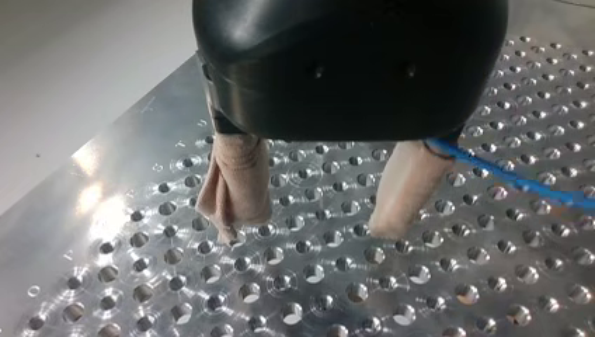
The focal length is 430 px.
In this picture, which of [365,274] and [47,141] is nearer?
[365,274]

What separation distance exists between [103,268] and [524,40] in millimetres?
301

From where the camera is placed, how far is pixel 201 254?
19.3cm

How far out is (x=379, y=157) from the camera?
9.04 inches

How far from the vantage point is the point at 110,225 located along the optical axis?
20.6 cm

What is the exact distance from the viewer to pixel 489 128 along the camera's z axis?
0.242 meters

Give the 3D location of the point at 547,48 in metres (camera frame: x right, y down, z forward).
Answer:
(0.167, -0.091, 0.291)

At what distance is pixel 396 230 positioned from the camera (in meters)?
0.154

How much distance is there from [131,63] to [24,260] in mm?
157

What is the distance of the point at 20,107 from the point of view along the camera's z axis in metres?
0.269

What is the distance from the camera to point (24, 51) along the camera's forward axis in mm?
314

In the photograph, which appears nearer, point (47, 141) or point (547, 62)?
point (47, 141)

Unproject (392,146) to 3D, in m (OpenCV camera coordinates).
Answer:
(0.049, -0.019, 0.234)

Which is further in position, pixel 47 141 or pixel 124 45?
pixel 124 45

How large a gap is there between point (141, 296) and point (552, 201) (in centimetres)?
19.4

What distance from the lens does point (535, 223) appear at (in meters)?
0.198

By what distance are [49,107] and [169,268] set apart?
15.3cm
